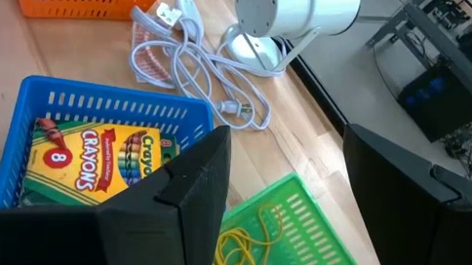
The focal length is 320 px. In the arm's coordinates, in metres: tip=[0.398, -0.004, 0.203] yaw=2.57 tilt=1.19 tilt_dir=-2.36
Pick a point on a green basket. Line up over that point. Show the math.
Green basket: at (272, 217)
Spot straight below the gripper: below the picture
Gap right in the picture ≈ 0.112 m
Gap up in the picture ≈ 0.076 m
Picture right, in the arm's axes = (cos(yaw), sin(yaw)) = (cos(2.57), sin(2.57)) = (-0.841, 0.541)
Picture up, in the arm's axes = (-sin(yaw), cos(yaw)) = (-0.541, -0.841)
Move = gap right · picture right + gap up · picture up = 0.112 · (-0.841, 0.541) + 0.076 · (-0.541, -0.841) = (-0.135, -0.003) m
New position = tip + move = (0.398, -0.004) + (-0.135, -0.003) = (0.263, -0.007) m
Length of the move = √((-0.135)² + (-0.003)²) = 0.135 m
Lined up to begin with (within 0.02 m)? 0.135 ≥ 0.02, so no
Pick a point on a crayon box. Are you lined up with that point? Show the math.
Crayon box: at (86, 154)
Spot straight below the gripper: below the picture
Gap right in the picture ≈ -0.075 m
Gap up in the picture ≈ 0.073 m
Picture right, in the arm's axes = (cos(yaw), sin(yaw)) = (cos(2.57), sin(2.57)) = (-0.841, 0.541)
Picture up, in the arm's axes = (-sin(yaw), cos(yaw)) = (-0.541, -0.841)
Move = gap right · picture right + gap up · picture up = -0.075 · (-0.841, 0.541) + 0.073 · (-0.541, -0.841) = (0.024, -0.102) m
New position = tip + move = (0.398, -0.004) + (0.024, -0.102) = (0.422, -0.106) m
Length of the move = √(0.024² + (-0.102)²) = 0.105 m
Lined up (within 0.02 m)? 0.105 ≥ 0.02, so no
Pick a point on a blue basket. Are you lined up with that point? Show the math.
Blue basket: at (100, 126)
Spot straight below the gripper: below the picture
Gap right in the picture ≈ -0.075 m
Gap up in the picture ≈ 0.102 m
Picture right, in the arm's axes = (cos(yaw), sin(yaw)) = (cos(2.57), sin(2.57)) = (-0.841, 0.541)
Picture up, in the arm's axes = (-sin(yaw), cos(yaw)) = (-0.541, -0.841)
Move = gap right · picture right + gap up · picture up = -0.075 · (-0.841, 0.541) + 0.102 · (-0.541, -0.841) = (0.008, -0.126) m
New position = tip + move = (0.398, -0.004) + (0.008, -0.126) = (0.406, -0.130) m
Length of the move = √(0.008² + (-0.126)²) = 0.126 m
Lined up (within 0.02 m)? 0.126 ≥ 0.02, so no
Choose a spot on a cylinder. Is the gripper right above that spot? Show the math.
Cylinder: at (297, 2)
Spot straight below the gripper: below the picture
Gap right in the picture ≈ 0.076 m
Gap up in the picture ≈ 0.284 m
Picture right, in the arm's axes = (cos(yaw), sin(yaw)) = (cos(2.57), sin(2.57)) = (-0.841, 0.541)
Picture up, in the arm's axes = (-sin(yaw), cos(yaw)) = (-0.541, -0.841)
Move = gap right · picture right + gap up · picture up = 0.076 · (-0.841, 0.541) + 0.284 · (-0.541, -0.841) = (-0.218, -0.198) m
New position = tip + move = (0.398, -0.004) + (-0.218, -0.198) = (0.180, -0.202) m
Length of the move = √((-0.218)² + (-0.198)²) = 0.294 m
Lined up (within 0.02 m)? 0.294 ≥ 0.02, so no
